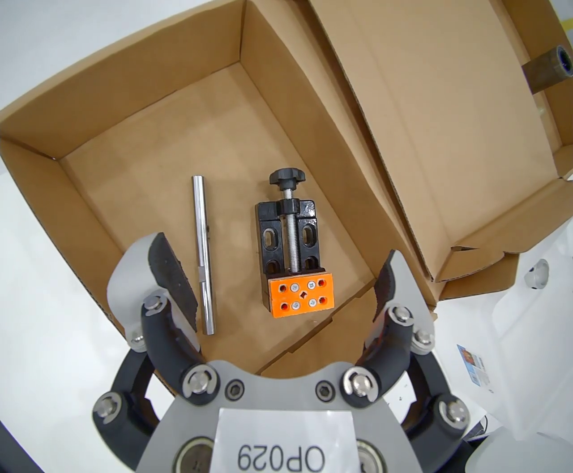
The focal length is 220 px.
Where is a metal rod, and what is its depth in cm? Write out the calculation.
Pixel: (203, 255)
Edges: (197, 175), (209, 335)
Apparent size = sqrt((209 - 197)^2 + (335 - 175)^2) = 160 px
Actual size ≈ 15.7 cm
Depth = focal length * actual size / apparent size = 220 * 15.7 / 160 = 21.6 cm
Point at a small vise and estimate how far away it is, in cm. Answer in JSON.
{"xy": [293, 264], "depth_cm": 19.9}
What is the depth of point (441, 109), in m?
0.211
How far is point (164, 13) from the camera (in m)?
0.205
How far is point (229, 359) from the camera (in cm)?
22.0
